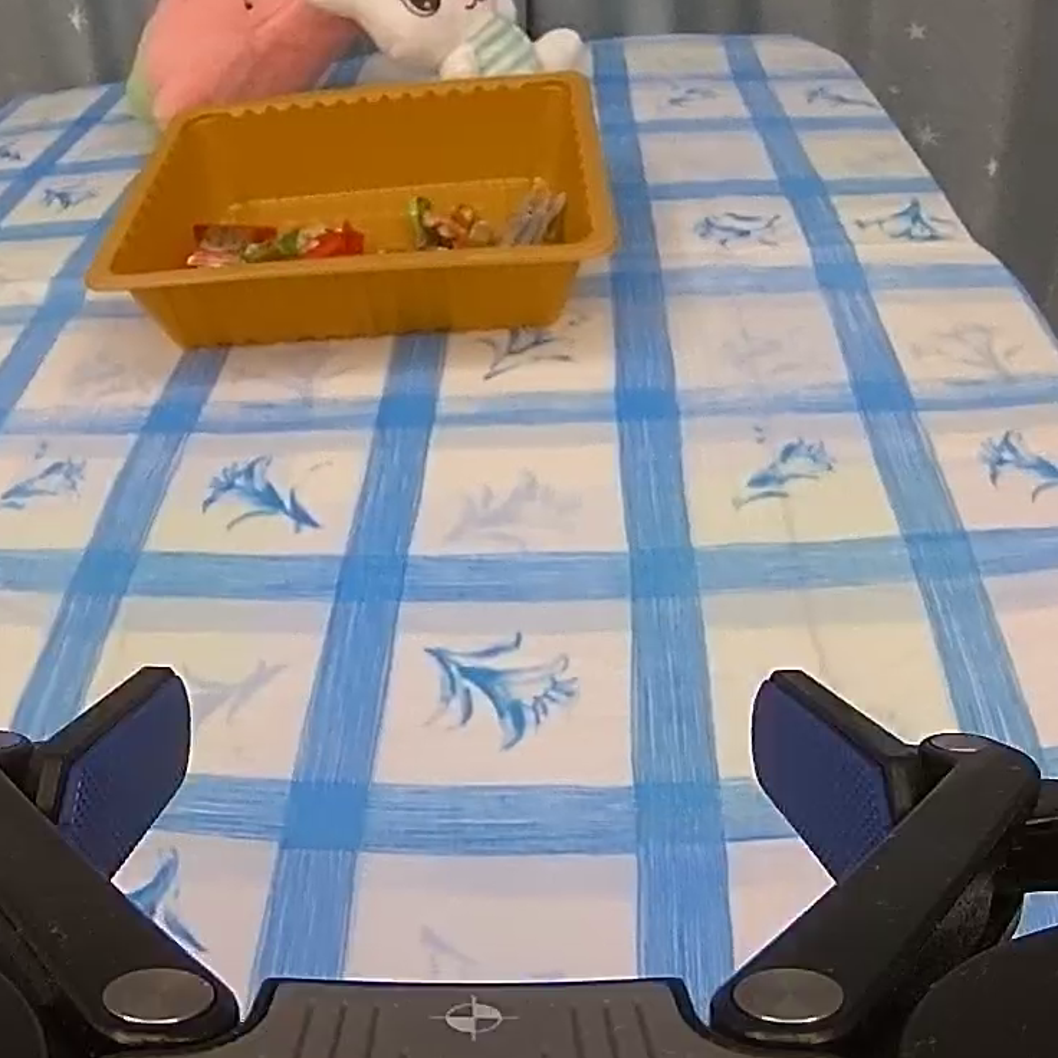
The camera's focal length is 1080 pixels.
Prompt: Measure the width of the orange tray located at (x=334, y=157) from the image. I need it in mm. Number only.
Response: 267

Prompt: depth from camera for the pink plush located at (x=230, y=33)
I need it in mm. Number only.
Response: 732

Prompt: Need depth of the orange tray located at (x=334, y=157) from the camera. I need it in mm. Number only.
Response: 673

